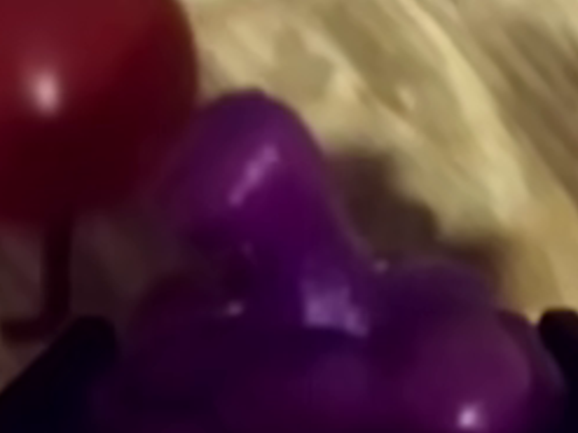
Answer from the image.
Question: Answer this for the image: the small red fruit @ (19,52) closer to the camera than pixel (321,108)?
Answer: yes

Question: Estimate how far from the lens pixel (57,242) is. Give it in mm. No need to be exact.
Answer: approximately 162 millimeters

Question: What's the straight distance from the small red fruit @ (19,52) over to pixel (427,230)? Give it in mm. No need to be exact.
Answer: approximately 86 millimeters

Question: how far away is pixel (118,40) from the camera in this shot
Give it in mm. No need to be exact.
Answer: approximately 135 millimeters

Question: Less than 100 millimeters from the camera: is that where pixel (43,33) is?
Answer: no

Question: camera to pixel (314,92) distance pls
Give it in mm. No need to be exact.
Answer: approximately 165 millimeters

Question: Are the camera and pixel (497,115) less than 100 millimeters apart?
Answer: no

